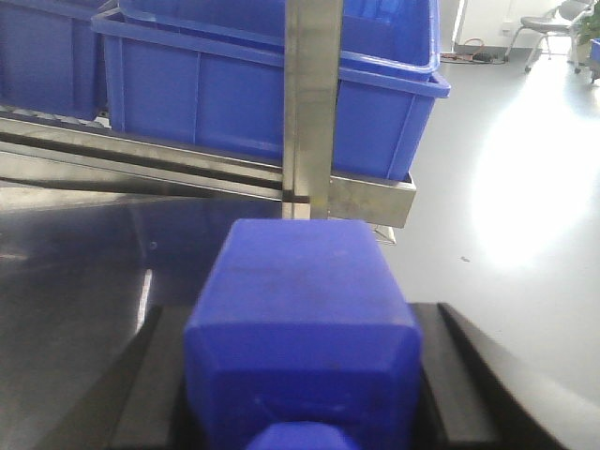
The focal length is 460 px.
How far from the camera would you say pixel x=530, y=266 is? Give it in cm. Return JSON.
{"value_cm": 167.9}
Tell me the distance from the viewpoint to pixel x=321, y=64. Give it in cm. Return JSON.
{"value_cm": 52.9}
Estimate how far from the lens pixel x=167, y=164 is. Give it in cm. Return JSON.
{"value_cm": 64.6}
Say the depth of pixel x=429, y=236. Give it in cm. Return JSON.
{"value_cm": 181.0}
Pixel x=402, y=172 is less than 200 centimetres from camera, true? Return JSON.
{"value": true}
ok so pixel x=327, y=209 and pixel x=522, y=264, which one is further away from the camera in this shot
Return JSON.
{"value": "pixel x=522, y=264"}
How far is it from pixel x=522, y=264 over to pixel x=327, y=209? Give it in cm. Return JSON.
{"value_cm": 131.7}
